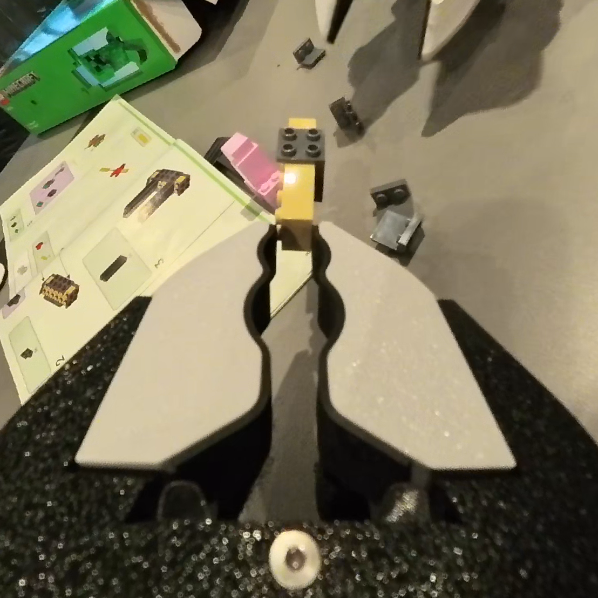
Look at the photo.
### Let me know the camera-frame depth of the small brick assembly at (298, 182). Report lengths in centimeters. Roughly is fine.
13 centimeters.

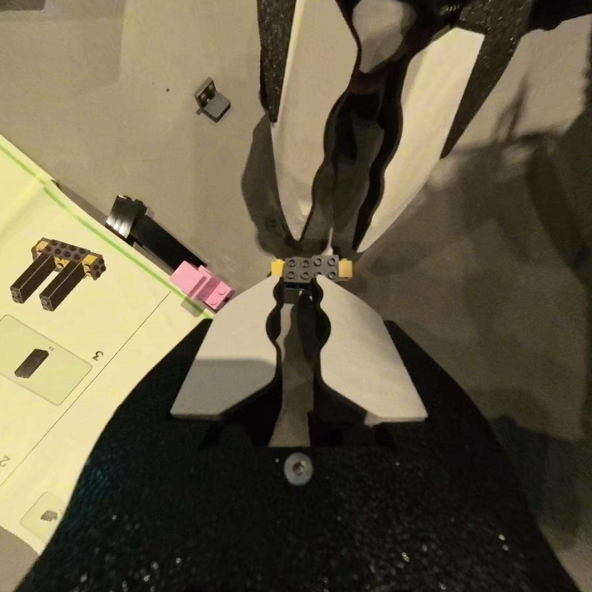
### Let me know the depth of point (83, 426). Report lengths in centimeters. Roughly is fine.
15 centimeters.

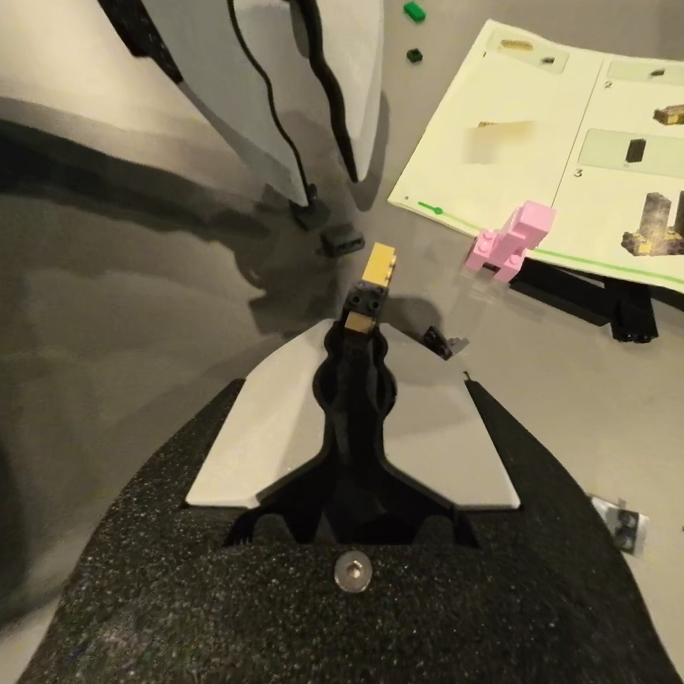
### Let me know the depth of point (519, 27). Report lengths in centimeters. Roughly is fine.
23 centimeters.

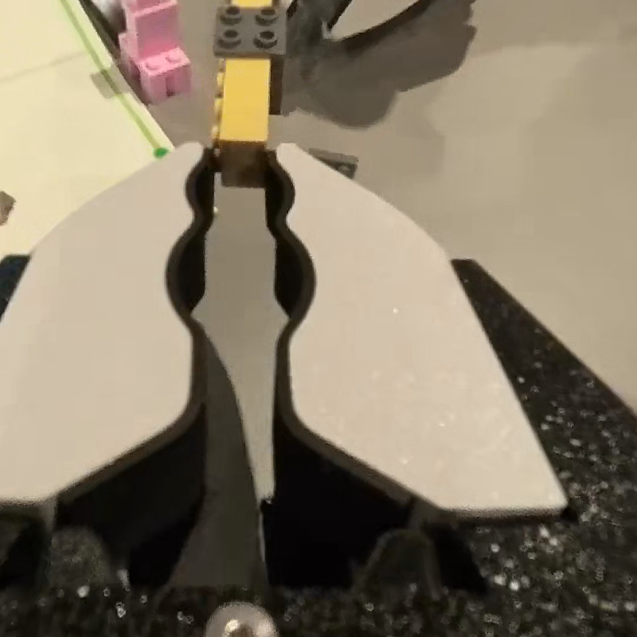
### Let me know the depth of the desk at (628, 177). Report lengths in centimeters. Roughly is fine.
23 centimeters.

